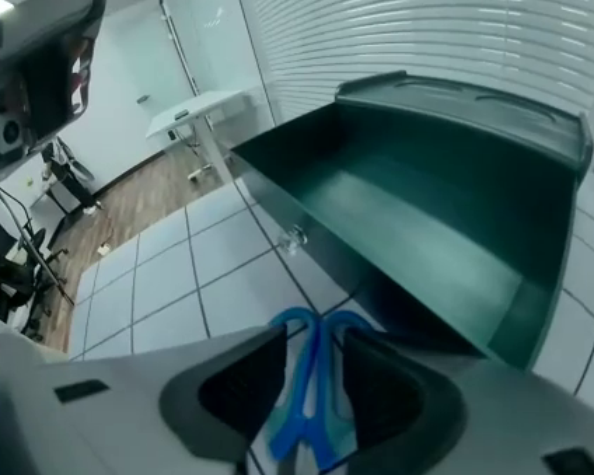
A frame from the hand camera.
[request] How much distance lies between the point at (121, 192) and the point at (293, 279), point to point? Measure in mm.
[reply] 3575 millimetres or so.
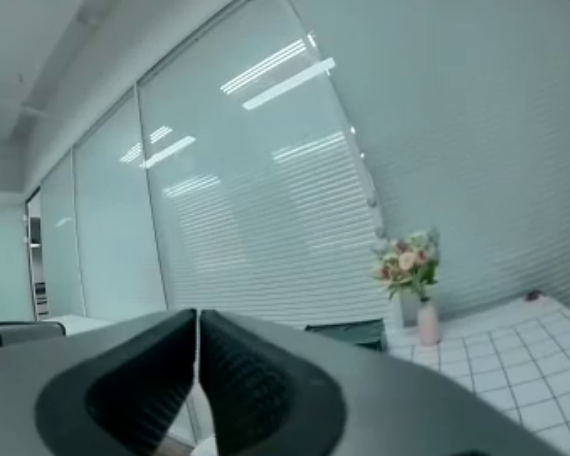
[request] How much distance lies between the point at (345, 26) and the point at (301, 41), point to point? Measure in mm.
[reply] 197 millimetres or so.
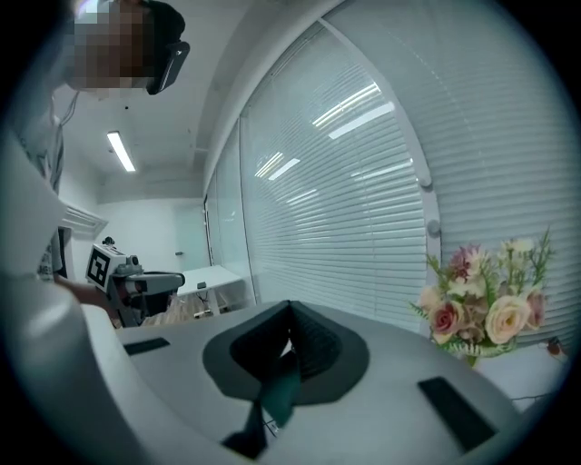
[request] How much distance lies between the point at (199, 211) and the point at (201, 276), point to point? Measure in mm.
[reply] 2667 millimetres or so.
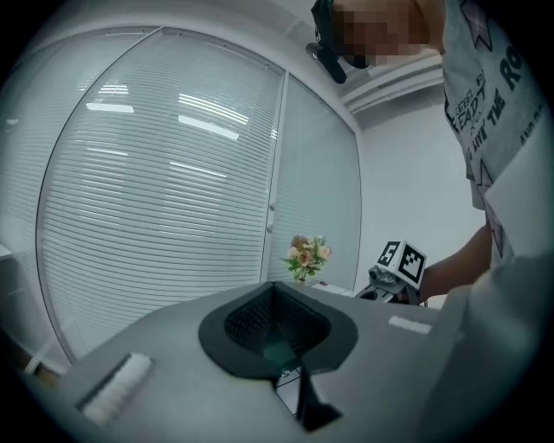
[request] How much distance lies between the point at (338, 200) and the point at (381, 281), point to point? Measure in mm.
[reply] 901 millimetres or so.
